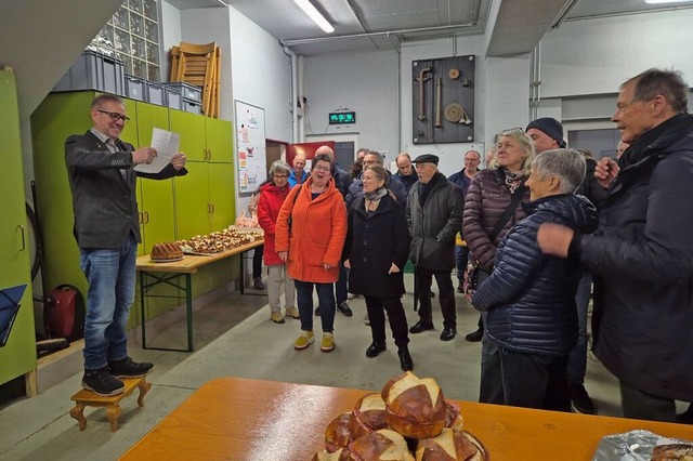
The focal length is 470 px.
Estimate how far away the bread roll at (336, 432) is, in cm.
78.5
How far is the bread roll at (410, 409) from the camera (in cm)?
68.9
